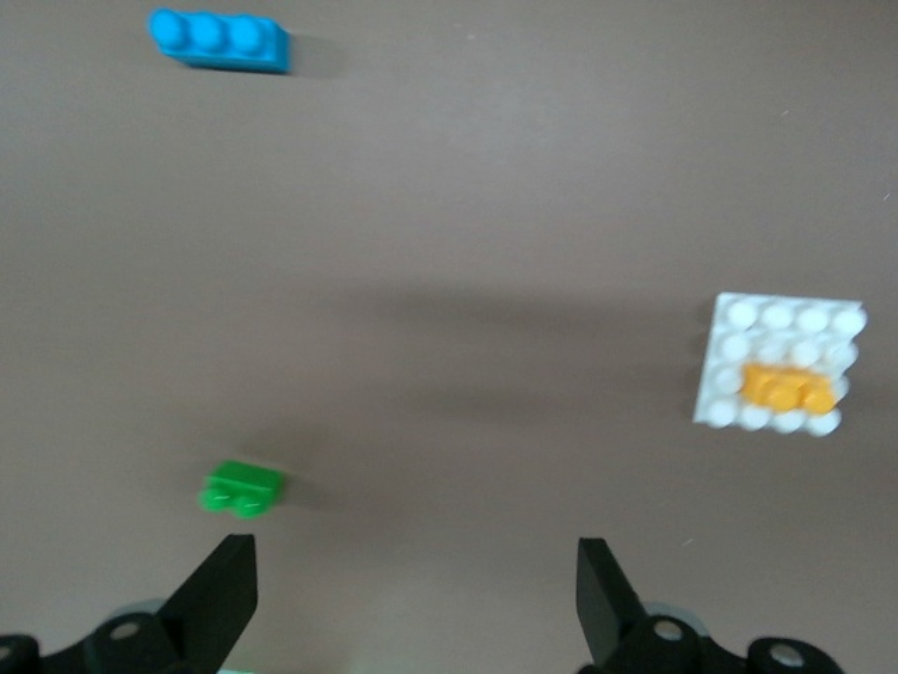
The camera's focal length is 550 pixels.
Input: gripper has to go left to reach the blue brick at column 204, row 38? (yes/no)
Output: yes
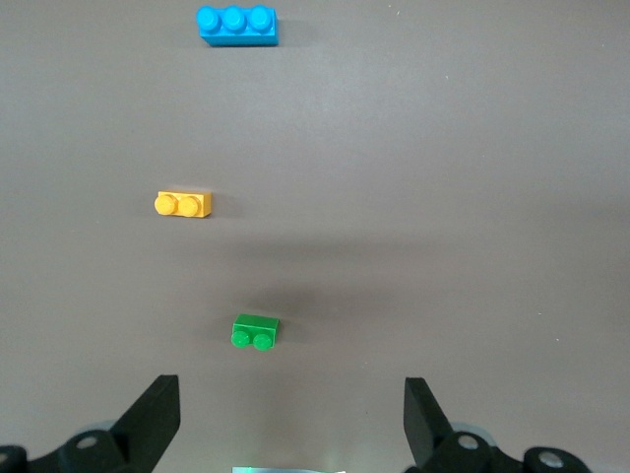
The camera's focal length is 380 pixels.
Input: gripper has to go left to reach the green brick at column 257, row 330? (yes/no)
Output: yes
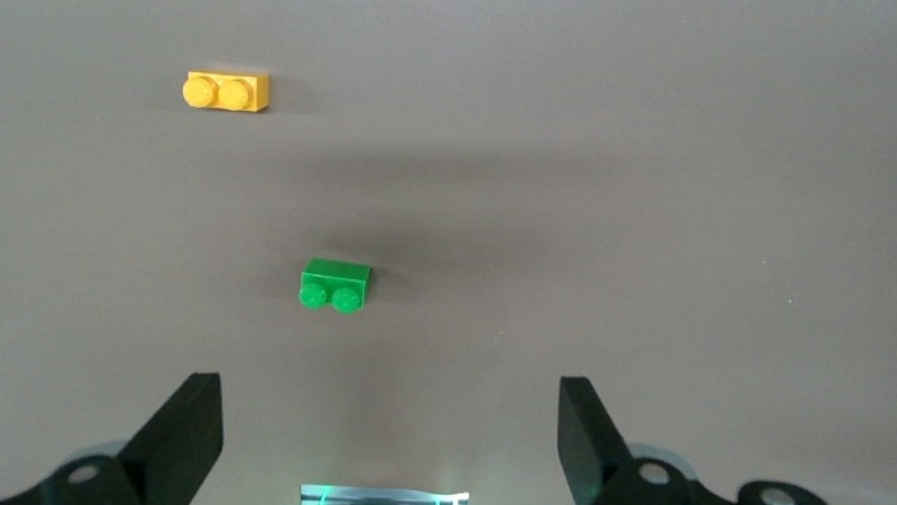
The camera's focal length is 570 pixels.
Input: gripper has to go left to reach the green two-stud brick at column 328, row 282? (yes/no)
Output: yes
